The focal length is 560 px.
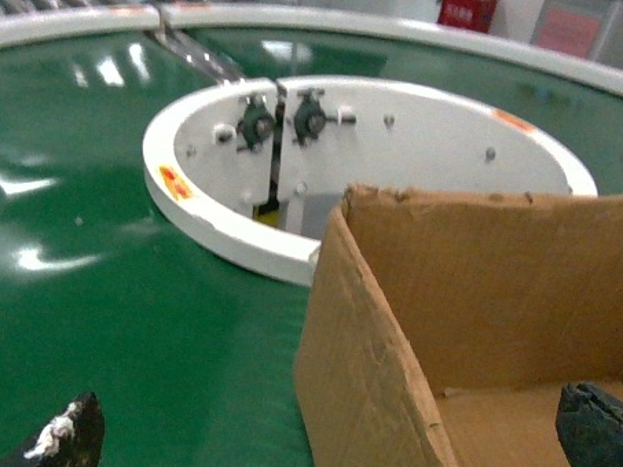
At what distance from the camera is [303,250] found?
0.568 meters

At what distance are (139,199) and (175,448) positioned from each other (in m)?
0.361

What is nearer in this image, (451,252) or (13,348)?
(451,252)

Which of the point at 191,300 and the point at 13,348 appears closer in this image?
the point at 13,348

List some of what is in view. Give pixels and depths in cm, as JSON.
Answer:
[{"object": "glossy green conveyor", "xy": [40, 285], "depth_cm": 52.9}]

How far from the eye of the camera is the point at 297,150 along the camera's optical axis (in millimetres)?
1026

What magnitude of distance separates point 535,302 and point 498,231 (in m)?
0.086

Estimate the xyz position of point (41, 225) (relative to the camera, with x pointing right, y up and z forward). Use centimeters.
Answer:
(-29.9, 0.9, 60.8)

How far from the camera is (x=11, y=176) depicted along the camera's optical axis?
0.686 m

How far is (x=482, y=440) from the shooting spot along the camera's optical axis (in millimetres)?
432

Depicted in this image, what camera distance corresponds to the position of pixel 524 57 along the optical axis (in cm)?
140.3

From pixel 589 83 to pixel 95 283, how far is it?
4.003ft

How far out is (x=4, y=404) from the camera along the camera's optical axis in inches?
16.09

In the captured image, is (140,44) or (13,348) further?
(140,44)

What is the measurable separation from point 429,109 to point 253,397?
0.728m

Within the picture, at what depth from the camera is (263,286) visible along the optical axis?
22.17 inches

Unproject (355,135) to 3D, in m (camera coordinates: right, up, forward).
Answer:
(0.080, 0.181, 1.057)

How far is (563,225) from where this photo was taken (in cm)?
38.5
